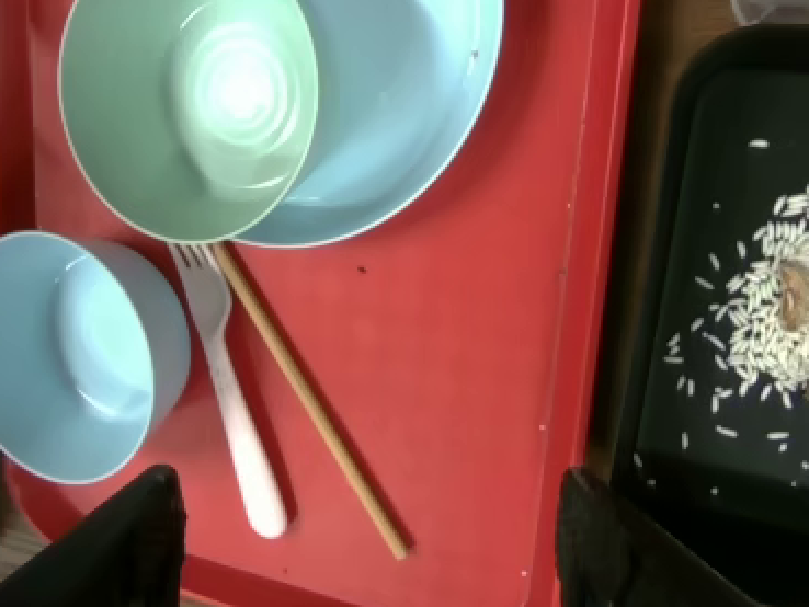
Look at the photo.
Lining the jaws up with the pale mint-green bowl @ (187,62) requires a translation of 8.2 cm left and 1.1 cm up.
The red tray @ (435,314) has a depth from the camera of 29.8 cm.
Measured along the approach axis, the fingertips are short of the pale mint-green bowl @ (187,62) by 24.9 cm.
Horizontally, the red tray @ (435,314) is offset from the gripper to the right.
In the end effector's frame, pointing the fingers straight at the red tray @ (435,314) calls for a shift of 2.7 cm right and 8.1 cm down.
